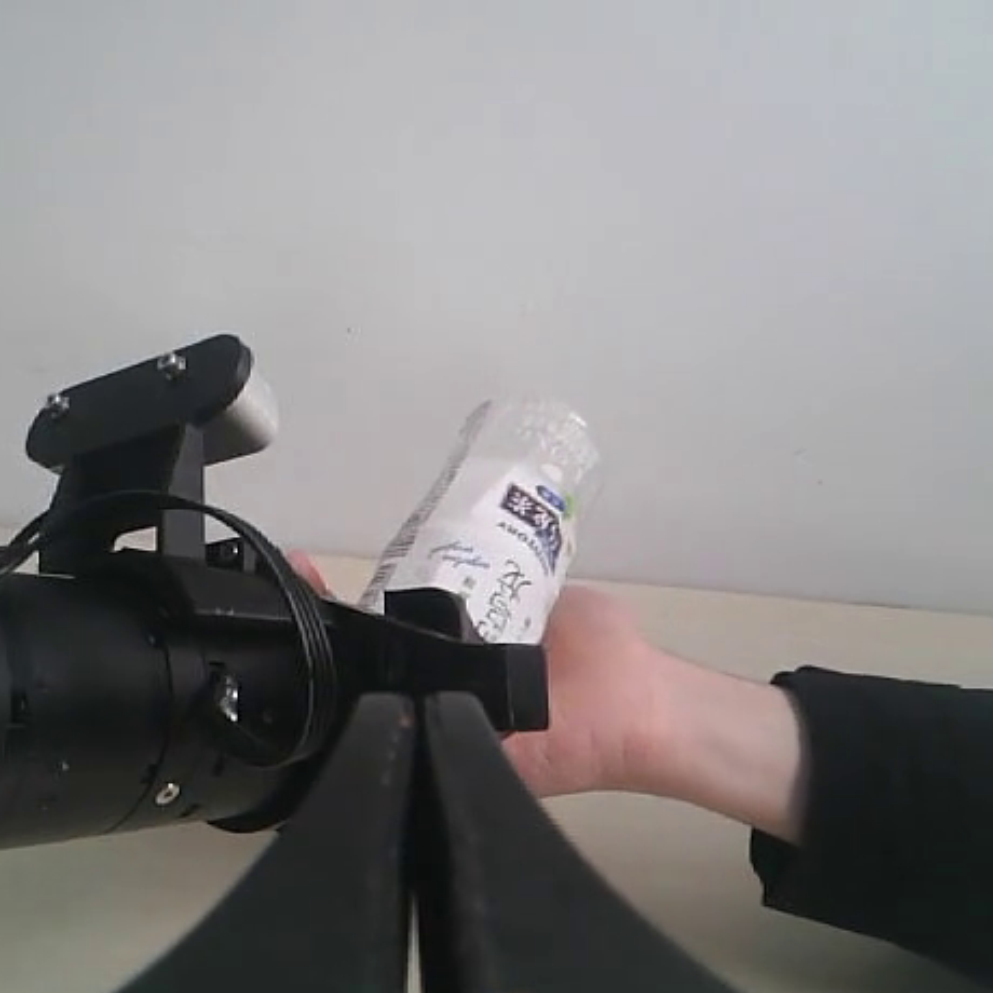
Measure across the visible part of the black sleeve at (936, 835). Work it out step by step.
Actual size ≈ 8.4 cm
Edges: (925, 954), (950, 687)
Size in pixels = √((950 − 925)² + (954 − 687)²) = 268 px
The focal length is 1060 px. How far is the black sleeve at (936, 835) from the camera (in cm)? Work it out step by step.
Distance = focal length × actual size ÷ size in pixels = 1060 × 8.4 ÷ 268 = 33.2 cm
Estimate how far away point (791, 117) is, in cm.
58.4
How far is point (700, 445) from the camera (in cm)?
66.5
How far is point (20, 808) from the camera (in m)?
0.197
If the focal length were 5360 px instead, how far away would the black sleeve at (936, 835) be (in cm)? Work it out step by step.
Distance = focal length × actual size ÷ size in pixels = 5360 × 8.4 ÷ 268 = 168.0 cm
